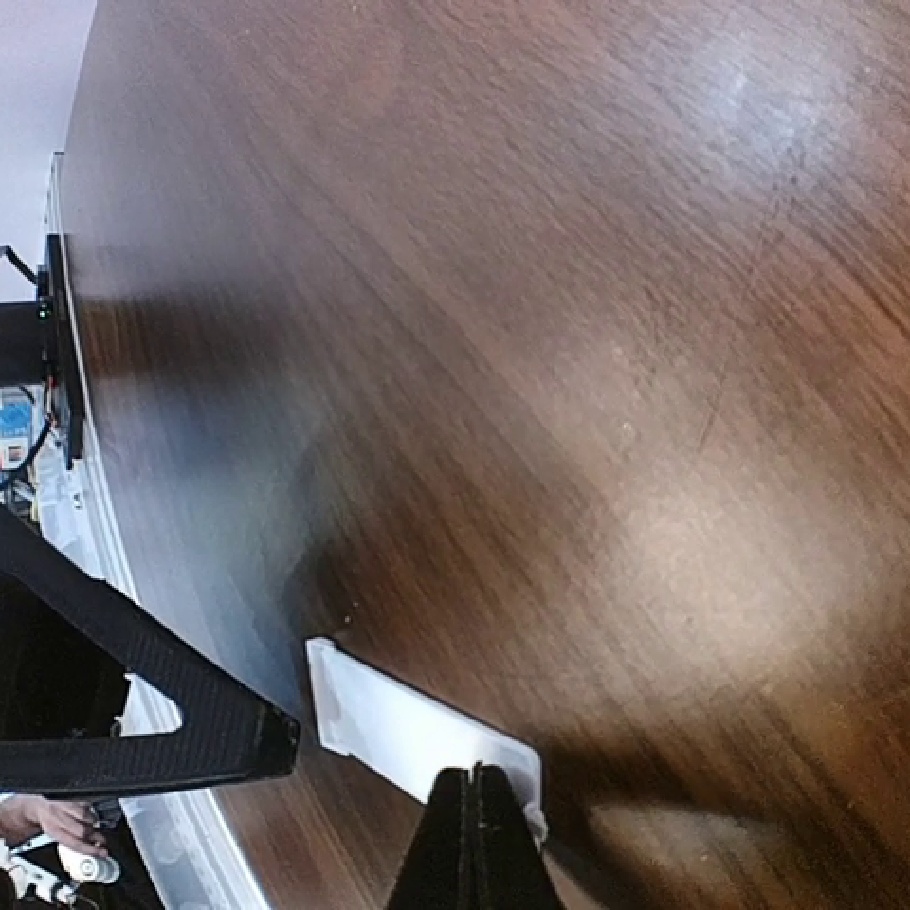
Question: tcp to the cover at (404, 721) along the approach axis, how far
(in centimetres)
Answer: 1.8 cm

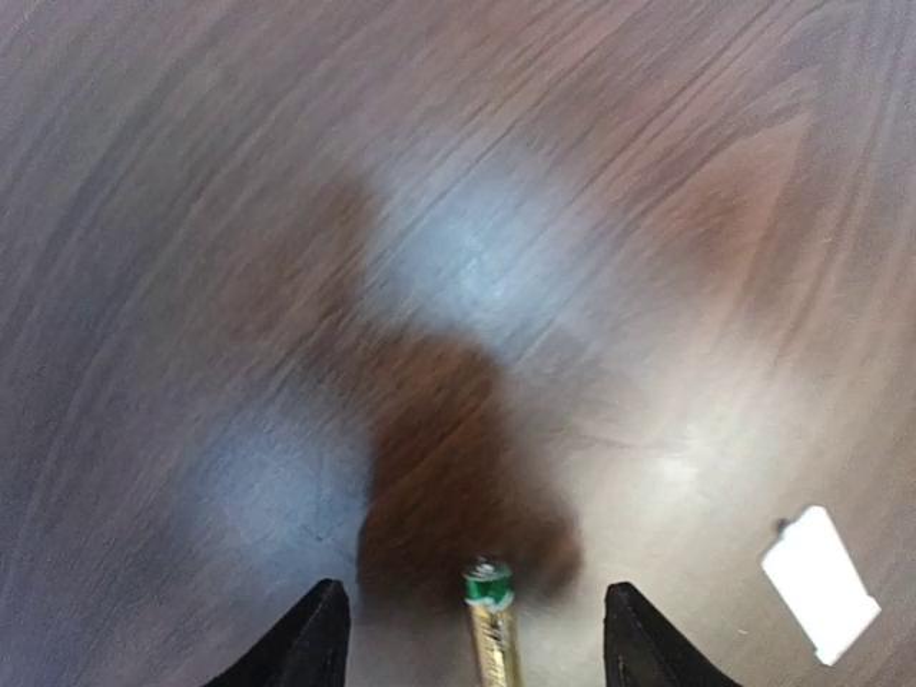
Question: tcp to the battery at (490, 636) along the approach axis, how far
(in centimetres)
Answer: 0.6 cm

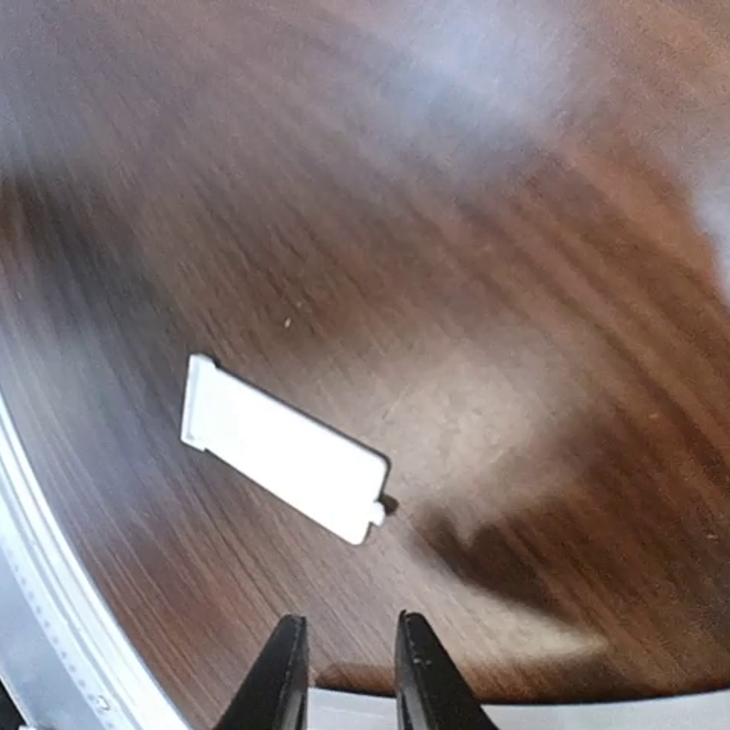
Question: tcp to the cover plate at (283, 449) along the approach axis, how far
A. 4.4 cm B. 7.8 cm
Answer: A

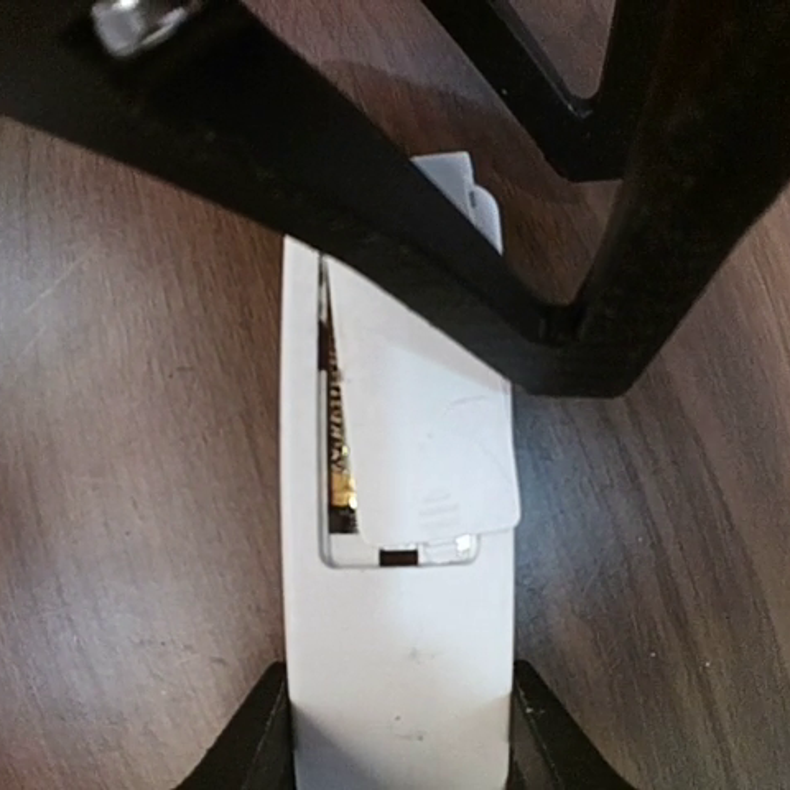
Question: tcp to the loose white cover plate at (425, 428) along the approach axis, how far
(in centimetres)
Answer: 0.8 cm

